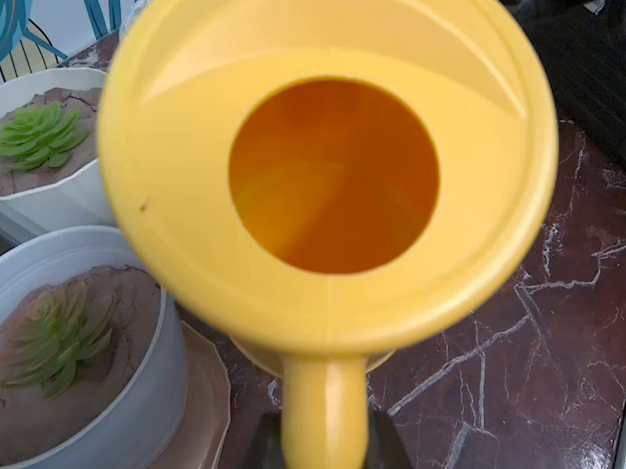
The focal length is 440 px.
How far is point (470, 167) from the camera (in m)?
0.09
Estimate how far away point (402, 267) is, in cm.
7.9
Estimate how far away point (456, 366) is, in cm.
34.1
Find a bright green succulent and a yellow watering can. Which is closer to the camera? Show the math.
Bright green succulent: at (65, 334), depth ≈ 24.9 cm
Yellow watering can: at (316, 95), depth ≈ 9.8 cm
Comparison: 9.8 < 24.9
Closer to the camera: yellow watering can
